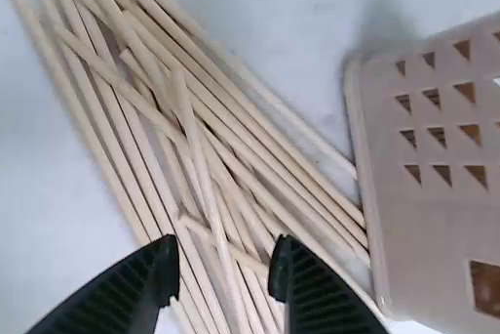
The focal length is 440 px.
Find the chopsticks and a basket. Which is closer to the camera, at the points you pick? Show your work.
Chopsticks: at (176, 142), depth: about 21.1 cm
Basket: at (434, 191), depth: about 18.6 cm
Compare the depths: 18.6 < 21.1
Answer: basket
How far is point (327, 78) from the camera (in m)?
0.233
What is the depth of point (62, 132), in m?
0.198
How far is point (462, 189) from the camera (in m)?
0.173
